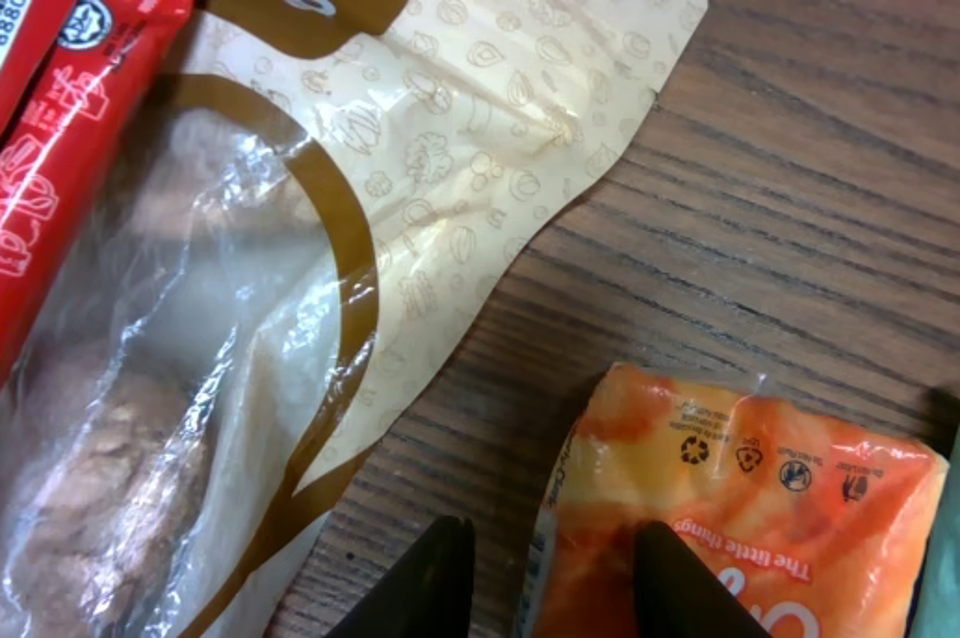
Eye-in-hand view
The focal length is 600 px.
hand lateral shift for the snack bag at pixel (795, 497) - Right: 3.6 centimetres.
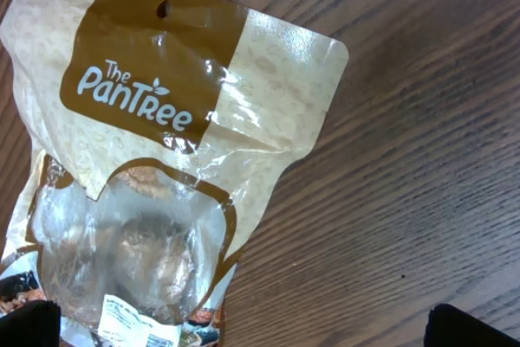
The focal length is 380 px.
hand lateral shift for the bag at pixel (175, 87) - Left: 3.0 centimetres.
